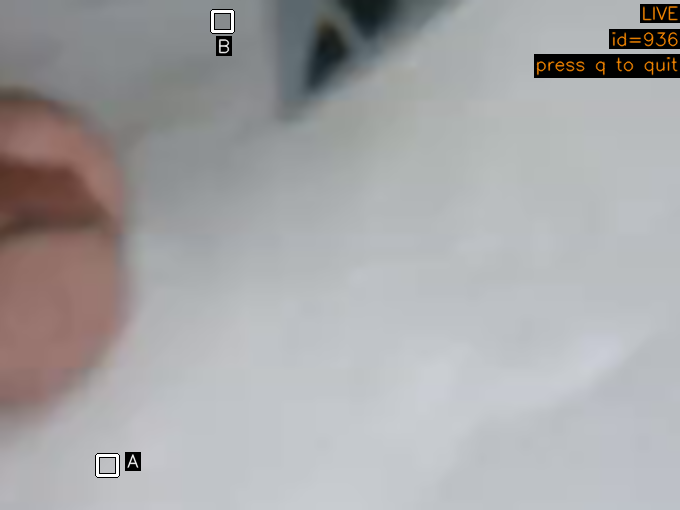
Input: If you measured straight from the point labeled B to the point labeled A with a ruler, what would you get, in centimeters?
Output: 6.5
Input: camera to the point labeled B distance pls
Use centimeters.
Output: 12.5
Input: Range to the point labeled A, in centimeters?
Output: 13.6
